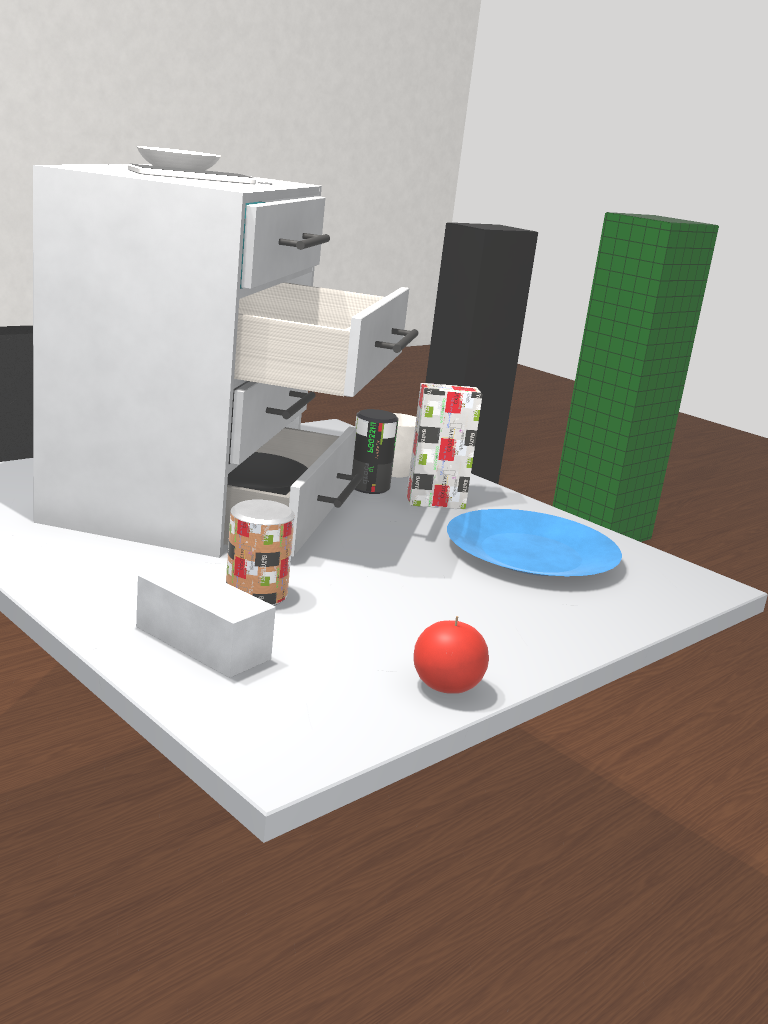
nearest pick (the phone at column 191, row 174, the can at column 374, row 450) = the phone
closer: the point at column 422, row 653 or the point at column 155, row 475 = the point at column 422, row 653
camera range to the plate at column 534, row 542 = 4.9 feet
